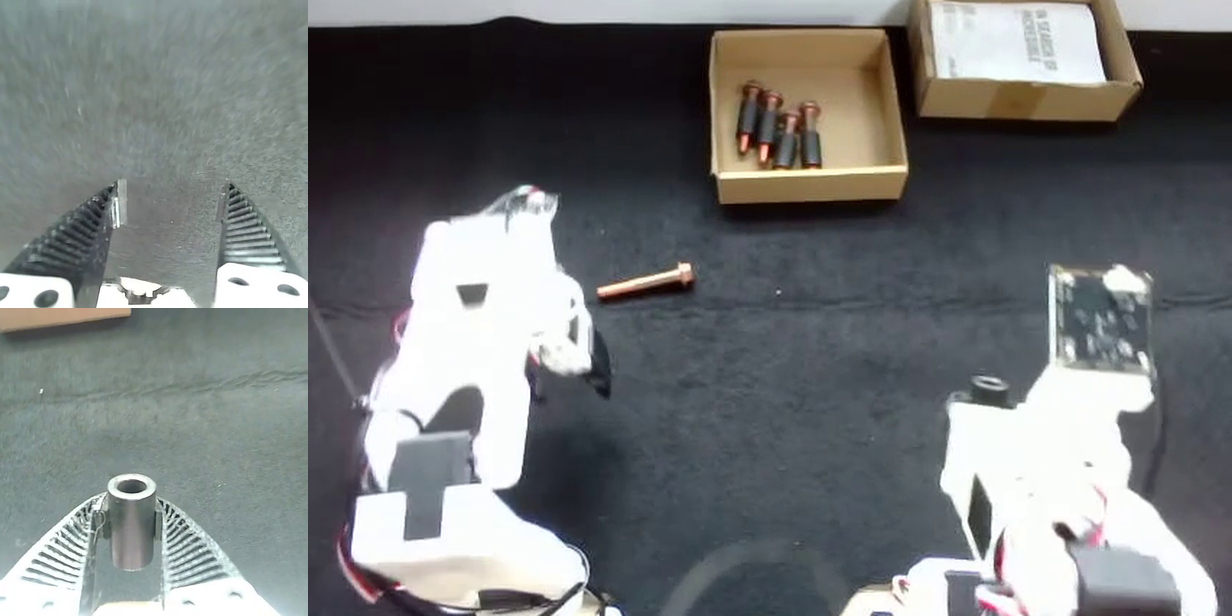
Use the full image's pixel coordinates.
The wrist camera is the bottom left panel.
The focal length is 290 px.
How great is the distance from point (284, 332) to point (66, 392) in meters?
0.26

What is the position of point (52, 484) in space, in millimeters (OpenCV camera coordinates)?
(-104, 23, 294)

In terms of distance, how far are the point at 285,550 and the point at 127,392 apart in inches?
8.73

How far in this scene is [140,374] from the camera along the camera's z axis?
0.32 meters

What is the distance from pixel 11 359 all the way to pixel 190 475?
0.24 m

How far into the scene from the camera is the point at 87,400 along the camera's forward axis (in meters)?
0.32

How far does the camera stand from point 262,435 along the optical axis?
12.20 inches

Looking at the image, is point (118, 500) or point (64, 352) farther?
point (64, 352)

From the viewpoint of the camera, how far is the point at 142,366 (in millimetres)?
326

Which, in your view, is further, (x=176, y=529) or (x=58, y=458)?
(x=58, y=458)

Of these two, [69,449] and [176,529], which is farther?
[69,449]

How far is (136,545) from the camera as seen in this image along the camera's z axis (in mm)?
124

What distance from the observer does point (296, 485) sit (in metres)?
0.30

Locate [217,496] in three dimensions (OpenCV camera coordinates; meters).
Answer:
(0.063, 0.035, 0.294)

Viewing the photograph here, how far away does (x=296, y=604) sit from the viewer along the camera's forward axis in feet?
0.88

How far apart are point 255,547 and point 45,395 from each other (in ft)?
0.87

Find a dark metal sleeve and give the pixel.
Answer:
[130, 519]

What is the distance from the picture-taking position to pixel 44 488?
293 mm
